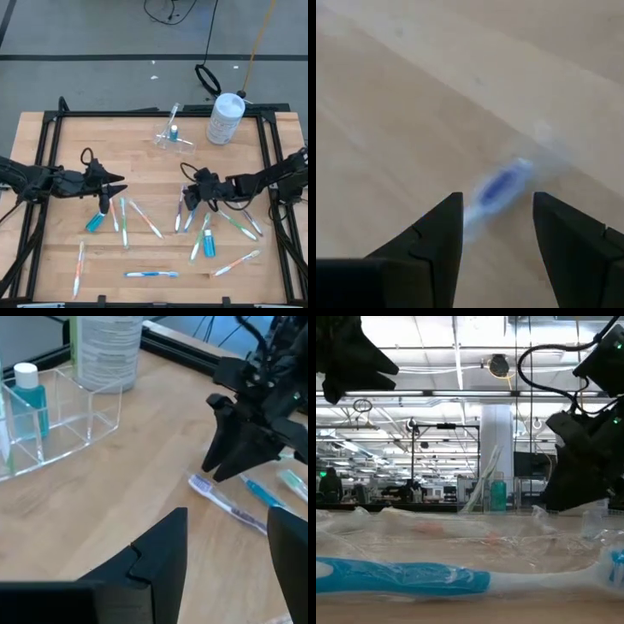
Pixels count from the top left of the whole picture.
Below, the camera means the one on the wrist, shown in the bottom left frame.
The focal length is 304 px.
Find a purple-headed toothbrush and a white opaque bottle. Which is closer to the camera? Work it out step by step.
Purple-headed toothbrush: pixel (223, 503), depth: about 37.3 cm
White opaque bottle: pixel (107, 340), depth: about 43.9 cm
Depths: 37.3 < 43.9
Closer: purple-headed toothbrush
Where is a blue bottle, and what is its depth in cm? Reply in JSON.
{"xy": [28, 396], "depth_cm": 31.7}
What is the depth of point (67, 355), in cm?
54.0
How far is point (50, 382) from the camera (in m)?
0.483
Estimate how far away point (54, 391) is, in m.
0.466
